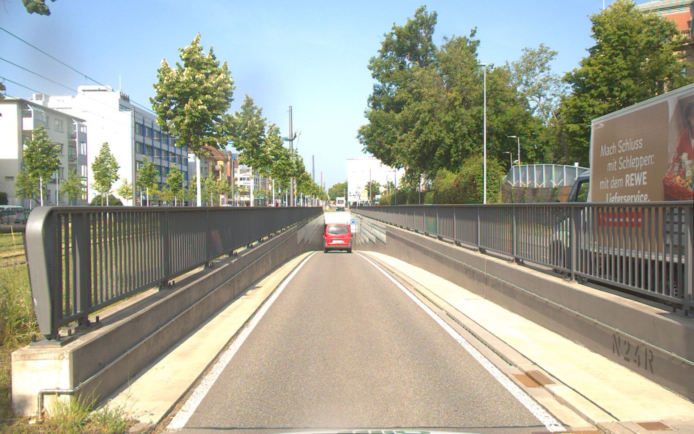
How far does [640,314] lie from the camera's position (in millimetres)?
5708

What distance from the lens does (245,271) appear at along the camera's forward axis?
12.6 m

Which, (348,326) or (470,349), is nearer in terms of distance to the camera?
(470,349)

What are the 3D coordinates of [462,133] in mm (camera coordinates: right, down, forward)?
(10954, -7627, 58396)

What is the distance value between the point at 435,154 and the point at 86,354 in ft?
182

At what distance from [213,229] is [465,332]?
16.0 ft

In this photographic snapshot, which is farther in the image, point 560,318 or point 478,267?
point 478,267

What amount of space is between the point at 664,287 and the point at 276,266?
14.9 metres

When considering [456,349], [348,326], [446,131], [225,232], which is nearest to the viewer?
[456,349]

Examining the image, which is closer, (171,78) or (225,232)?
(225,232)

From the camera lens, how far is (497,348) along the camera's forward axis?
7.02 m

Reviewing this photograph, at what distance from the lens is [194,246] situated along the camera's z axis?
8925 millimetres

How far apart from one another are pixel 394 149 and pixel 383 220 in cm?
2782

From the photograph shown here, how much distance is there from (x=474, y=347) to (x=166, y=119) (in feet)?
36.3

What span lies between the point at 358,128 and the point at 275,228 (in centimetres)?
5160

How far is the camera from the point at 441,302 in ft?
35.1

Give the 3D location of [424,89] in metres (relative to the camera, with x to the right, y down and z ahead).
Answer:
(7.20, -11.84, 58.56)

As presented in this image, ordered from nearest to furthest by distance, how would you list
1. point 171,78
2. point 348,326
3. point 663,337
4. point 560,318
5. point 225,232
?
point 663,337
point 560,318
point 348,326
point 225,232
point 171,78

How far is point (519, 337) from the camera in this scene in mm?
7365

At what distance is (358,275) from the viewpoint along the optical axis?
54.5ft

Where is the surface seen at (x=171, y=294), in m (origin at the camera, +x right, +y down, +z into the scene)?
(-2.11, 0.90, 6.82)

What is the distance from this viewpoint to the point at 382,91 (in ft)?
253

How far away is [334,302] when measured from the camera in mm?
10774
